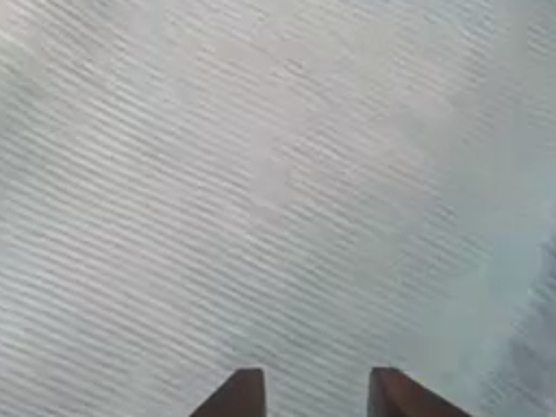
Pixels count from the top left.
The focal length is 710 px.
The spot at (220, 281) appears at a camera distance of 144 mm.
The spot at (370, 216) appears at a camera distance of 151 mm.
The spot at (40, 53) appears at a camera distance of 151 mm.
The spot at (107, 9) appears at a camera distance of 156 mm.
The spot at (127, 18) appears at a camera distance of 156 mm.
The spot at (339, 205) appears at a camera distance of 151 mm.
